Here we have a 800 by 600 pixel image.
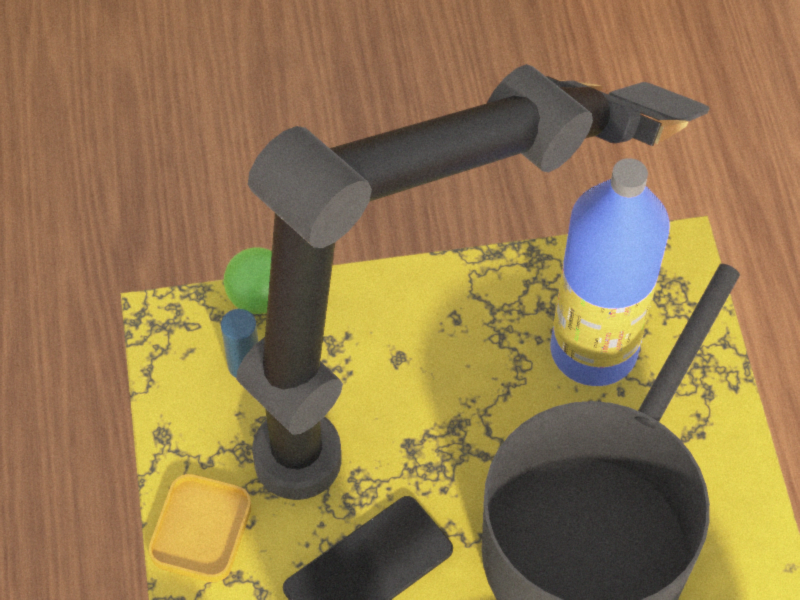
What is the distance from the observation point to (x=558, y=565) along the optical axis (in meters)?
1.671

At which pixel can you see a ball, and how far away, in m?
(249,279), 1.757 m

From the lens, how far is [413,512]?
1.693 metres

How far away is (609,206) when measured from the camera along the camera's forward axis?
5.068 ft

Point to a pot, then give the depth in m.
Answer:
[602,492], 1.709 m

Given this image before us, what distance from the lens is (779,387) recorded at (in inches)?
101.45

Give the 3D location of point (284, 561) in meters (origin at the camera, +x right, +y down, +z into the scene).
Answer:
(-0.108, 0.245, 1.677)

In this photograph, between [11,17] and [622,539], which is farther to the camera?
[11,17]

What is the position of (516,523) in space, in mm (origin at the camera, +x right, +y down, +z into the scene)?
(110, 211, 1692)

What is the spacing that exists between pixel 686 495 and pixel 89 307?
1.237 metres

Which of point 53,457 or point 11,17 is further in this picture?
point 11,17

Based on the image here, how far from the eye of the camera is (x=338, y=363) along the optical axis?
5.846 ft

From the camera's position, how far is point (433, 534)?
1682mm

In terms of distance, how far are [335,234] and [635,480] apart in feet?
1.630

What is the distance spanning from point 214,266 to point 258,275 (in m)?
0.928

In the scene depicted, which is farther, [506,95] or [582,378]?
[582,378]

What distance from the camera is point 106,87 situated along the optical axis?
2.839 m

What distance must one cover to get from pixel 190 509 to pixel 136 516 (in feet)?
2.615

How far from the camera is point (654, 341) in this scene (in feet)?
5.892
